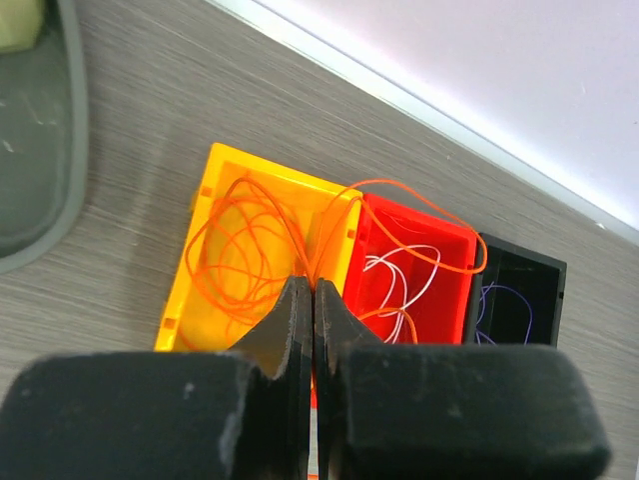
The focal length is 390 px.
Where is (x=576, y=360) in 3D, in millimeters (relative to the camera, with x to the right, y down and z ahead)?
(335, 155, 507)

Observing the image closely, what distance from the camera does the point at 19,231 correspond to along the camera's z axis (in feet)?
0.92

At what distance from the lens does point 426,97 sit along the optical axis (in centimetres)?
44.4

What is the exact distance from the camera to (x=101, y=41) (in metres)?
0.31

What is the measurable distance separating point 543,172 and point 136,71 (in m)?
0.49

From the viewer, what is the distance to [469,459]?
2.9 cm

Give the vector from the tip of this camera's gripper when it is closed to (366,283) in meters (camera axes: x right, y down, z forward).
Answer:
(0.049, 0.023, 0.239)

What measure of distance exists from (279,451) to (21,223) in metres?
0.31

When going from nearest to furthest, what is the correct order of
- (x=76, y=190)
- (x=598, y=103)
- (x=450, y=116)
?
1. (x=76, y=190)
2. (x=598, y=103)
3. (x=450, y=116)

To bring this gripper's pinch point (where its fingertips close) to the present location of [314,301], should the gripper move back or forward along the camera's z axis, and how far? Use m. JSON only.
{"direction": "back", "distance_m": 0.031}

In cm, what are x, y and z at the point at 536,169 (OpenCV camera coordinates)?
(28.7, -9.6, 51.6)

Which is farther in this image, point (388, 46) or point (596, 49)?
point (388, 46)

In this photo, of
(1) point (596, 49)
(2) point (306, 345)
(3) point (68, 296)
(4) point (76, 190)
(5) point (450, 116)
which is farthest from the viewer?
(5) point (450, 116)

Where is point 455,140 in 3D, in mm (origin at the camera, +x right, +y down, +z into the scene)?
(158, -118, 456)

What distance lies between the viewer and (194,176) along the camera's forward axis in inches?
13.14

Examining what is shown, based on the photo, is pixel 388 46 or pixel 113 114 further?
pixel 388 46

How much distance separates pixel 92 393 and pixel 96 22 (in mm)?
374

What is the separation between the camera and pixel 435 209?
1.415 feet

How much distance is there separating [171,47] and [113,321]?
0.763 feet

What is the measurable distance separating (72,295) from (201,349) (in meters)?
0.11

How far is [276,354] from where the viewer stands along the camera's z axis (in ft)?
0.26

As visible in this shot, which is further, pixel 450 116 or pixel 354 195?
pixel 450 116

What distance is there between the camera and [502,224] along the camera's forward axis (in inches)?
18.46

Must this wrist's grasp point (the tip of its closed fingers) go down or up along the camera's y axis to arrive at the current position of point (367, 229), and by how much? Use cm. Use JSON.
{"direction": "up", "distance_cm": 2.8}

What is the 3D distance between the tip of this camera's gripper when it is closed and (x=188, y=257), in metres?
0.13

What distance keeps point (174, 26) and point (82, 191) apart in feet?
0.58

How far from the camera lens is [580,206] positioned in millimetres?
534
